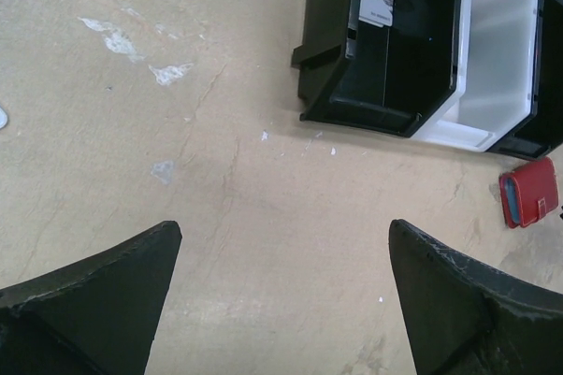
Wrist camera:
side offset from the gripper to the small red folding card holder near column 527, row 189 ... right: 30.6cm
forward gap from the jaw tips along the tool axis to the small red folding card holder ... 21.5cm
